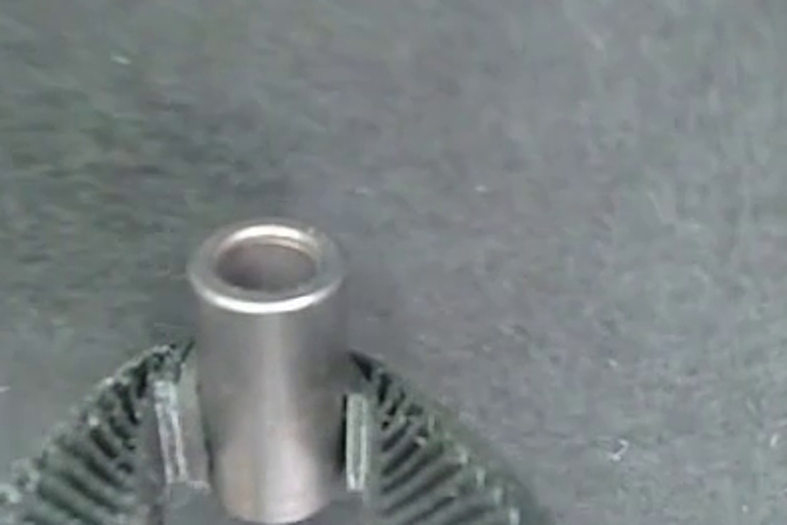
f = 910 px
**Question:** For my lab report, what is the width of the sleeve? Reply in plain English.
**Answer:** For the sleeve, the width is 1.9 centimeters.

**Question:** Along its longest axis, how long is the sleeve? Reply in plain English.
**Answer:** The span of the sleeve along its longest direction is 4.0 centimeters.

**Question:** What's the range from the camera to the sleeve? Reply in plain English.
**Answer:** The distance from the camera to the sleeve is 10.4 centimeters.

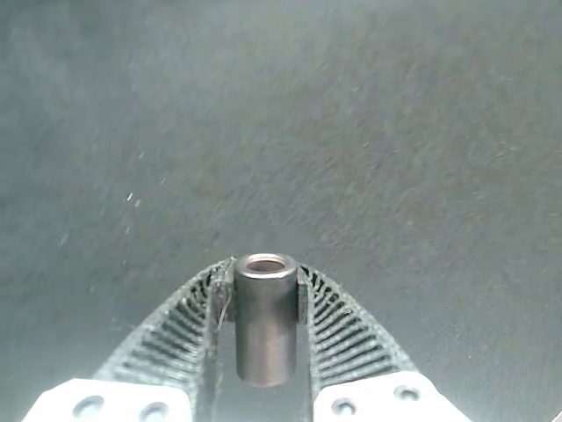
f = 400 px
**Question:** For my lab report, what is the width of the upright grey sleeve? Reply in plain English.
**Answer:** For the upright grey sleeve, the width is 2.0 centimeters.

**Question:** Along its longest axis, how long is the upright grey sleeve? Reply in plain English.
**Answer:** The span of the upright grey sleeve along its longest direction is 4.1 centimeters.

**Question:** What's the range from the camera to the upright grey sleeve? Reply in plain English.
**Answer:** The distance from the camera to the upright grey sleeve is 12.0 centimeters.

